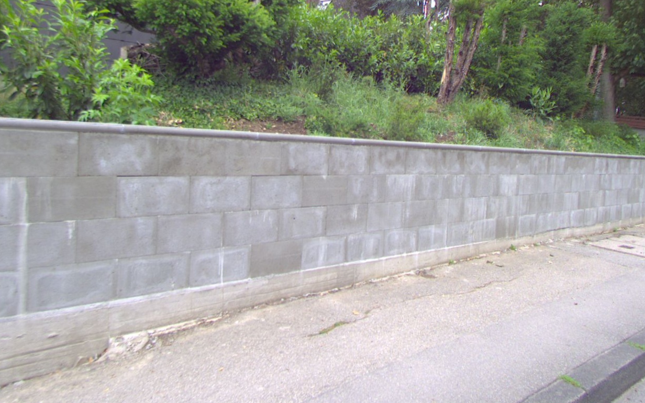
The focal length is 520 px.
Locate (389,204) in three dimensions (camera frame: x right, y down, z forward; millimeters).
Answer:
(631, 25, 4915)

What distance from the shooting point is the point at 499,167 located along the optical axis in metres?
6.14

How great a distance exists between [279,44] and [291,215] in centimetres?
442

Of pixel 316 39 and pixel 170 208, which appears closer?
pixel 170 208

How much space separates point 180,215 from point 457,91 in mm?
8321

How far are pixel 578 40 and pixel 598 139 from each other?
242cm

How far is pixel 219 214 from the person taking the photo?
370 centimetres

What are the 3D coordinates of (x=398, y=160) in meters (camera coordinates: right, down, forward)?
(0.72, -0.38, 4.92)

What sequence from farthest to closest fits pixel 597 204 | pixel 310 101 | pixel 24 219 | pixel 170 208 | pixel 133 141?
pixel 597 204, pixel 310 101, pixel 170 208, pixel 133 141, pixel 24 219

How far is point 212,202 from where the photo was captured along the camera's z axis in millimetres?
3691

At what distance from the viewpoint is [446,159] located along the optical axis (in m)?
5.40

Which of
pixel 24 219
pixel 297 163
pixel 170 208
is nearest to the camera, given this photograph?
pixel 24 219

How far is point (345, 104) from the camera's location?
7108mm

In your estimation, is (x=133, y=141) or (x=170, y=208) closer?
(x=133, y=141)

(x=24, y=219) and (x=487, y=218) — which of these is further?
(x=487, y=218)

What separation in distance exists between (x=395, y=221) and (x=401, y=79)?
6.89 m

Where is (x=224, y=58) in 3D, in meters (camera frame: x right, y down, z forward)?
(-1.35, -1.90, 7.04)

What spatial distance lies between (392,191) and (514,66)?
23.7 ft

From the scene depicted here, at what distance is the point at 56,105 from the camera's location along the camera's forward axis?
175 inches

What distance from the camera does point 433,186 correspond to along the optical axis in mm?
5321

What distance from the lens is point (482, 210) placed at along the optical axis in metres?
5.97

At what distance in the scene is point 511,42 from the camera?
36.3 ft

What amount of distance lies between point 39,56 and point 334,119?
3155 mm
